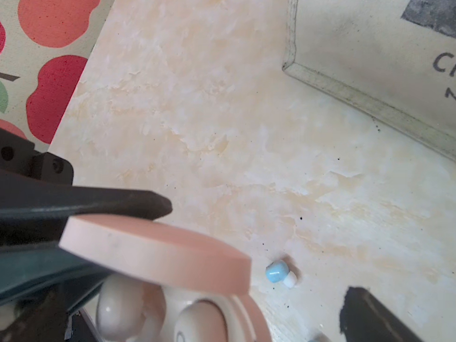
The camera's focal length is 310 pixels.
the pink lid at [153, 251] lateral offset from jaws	left 1.2 cm
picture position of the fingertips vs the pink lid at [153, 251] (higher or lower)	lower
